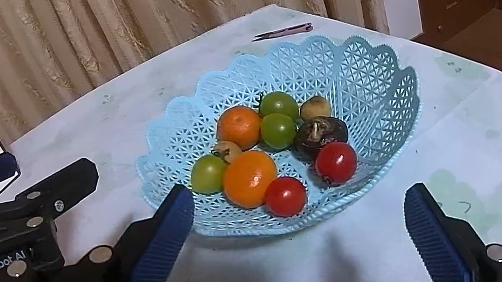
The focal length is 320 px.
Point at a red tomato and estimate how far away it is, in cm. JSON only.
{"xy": [286, 192], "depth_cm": 20.1}
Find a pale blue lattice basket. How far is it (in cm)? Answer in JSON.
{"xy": [374, 95], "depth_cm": 25.8}
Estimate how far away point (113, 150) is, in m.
0.36
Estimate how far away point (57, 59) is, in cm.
75.8
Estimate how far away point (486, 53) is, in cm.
164.5
